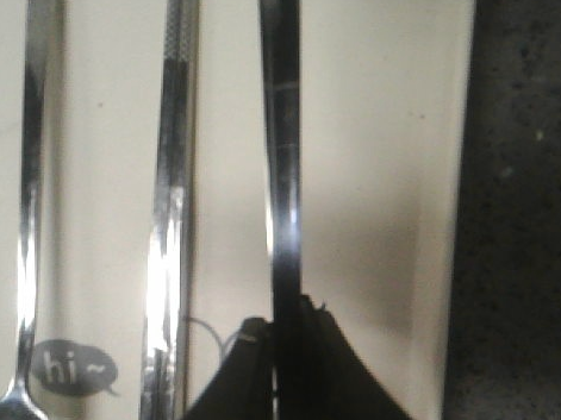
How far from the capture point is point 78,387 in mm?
188

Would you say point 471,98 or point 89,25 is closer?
point 471,98

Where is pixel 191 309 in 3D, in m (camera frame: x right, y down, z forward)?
(-0.027, 0.030, 0.176)

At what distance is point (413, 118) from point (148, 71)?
3.05 inches

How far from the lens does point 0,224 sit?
18.8 cm

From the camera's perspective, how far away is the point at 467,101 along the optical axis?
0.497 feet

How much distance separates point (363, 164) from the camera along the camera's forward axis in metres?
0.158

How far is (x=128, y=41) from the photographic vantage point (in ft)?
0.563

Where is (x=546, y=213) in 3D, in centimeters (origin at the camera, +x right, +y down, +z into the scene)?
(6.7, 0.1, 15.0)

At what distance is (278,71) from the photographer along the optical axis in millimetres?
104

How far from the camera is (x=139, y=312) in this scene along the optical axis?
180mm

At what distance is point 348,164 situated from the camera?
159 millimetres

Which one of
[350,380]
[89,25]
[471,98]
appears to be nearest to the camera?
[350,380]

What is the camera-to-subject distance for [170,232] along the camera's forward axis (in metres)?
0.174

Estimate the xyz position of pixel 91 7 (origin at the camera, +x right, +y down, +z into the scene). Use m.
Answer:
(-0.056, -0.060, 0.173)

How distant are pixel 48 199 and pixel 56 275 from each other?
0.079 ft

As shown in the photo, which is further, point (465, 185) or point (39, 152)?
point (39, 152)

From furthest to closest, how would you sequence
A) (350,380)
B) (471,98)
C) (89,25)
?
(89,25) → (471,98) → (350,380)

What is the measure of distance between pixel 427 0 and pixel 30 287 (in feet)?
0.477

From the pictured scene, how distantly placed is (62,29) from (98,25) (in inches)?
0.46

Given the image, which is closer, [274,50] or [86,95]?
[274,50]

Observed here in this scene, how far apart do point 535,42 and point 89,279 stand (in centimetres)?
14.3
